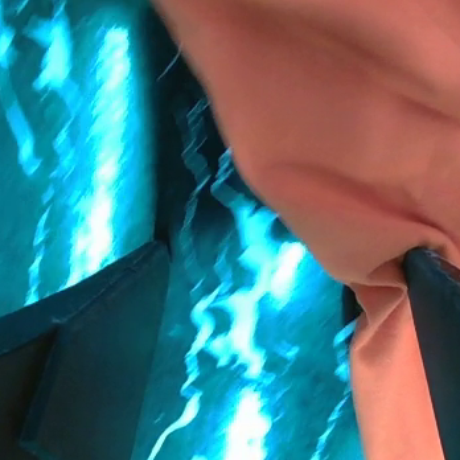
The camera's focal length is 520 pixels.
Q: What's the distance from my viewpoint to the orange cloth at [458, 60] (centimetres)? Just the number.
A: 13.0
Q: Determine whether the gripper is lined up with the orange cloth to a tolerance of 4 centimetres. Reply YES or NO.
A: NO
